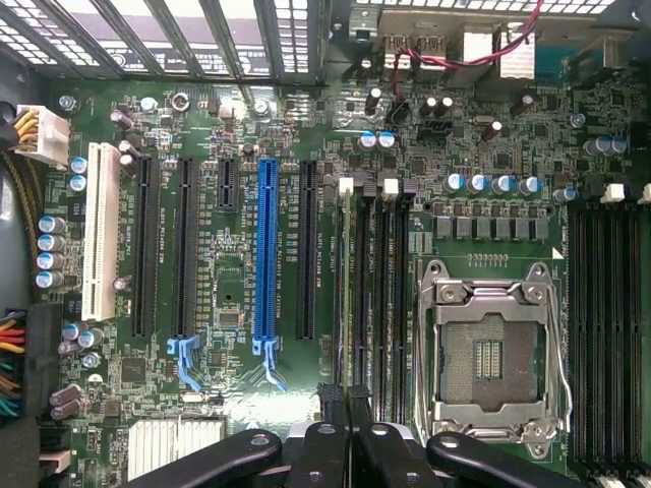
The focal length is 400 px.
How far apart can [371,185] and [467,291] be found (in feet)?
0.243

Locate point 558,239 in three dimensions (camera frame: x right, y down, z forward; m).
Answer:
(0.126, -0.005, 0.214)

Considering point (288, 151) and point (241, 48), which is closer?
point (241, 48)

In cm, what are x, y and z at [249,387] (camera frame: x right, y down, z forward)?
(-3.8, 7.1, 20.4)

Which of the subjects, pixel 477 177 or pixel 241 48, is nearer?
pixel 241 48

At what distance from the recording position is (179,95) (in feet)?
0.684

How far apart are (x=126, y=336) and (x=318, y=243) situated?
4.30 inches

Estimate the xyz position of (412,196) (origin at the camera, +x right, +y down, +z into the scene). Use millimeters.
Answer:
(42, -25, 194)

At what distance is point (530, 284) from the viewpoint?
0.208m

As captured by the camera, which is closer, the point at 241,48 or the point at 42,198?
the point at 241,48

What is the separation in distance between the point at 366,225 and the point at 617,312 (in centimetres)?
14.2

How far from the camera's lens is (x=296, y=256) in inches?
8.18

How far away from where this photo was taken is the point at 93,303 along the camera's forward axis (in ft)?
0.624

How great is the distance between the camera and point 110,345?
0.203 metres

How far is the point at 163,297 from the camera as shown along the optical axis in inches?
8.05

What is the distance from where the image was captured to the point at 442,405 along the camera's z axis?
7.98 inches

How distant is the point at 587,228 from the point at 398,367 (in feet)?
0.412

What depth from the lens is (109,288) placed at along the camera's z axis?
0.645 ft

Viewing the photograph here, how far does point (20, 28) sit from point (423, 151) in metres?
0.189

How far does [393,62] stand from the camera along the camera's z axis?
0.647 feet

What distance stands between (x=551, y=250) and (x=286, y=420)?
166 millimetres
